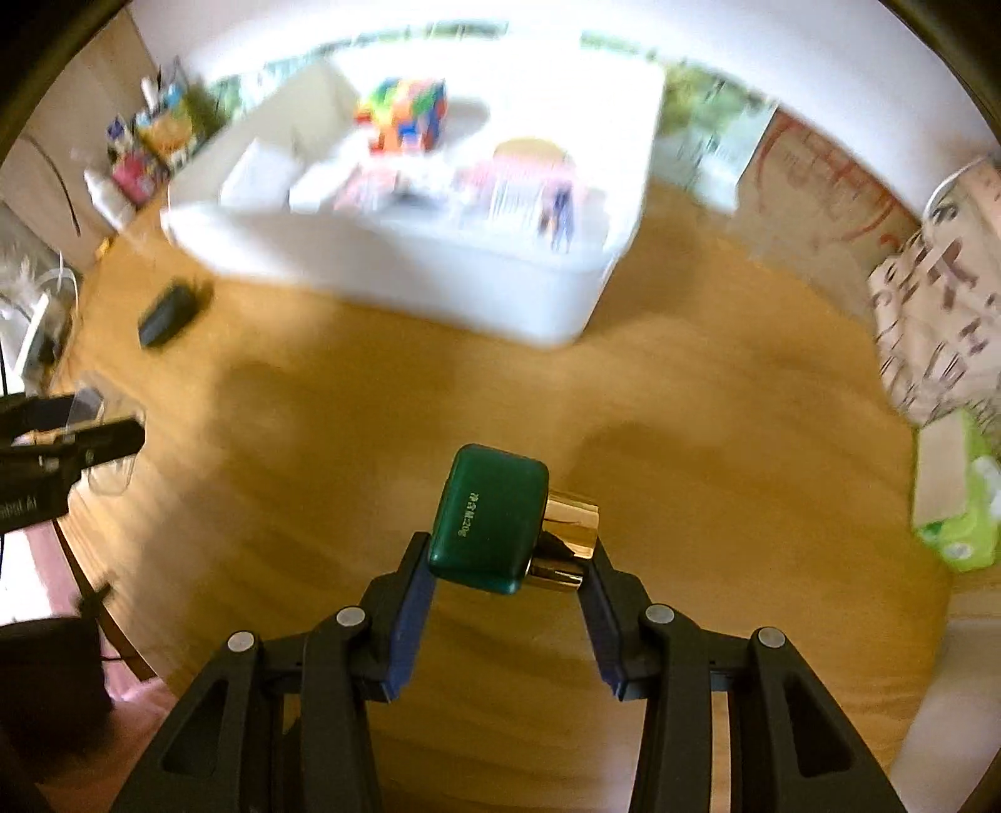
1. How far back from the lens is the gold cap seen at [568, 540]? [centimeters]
9.9cm
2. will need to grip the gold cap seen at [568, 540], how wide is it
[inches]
0.6in
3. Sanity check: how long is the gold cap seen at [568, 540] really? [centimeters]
2.6cm
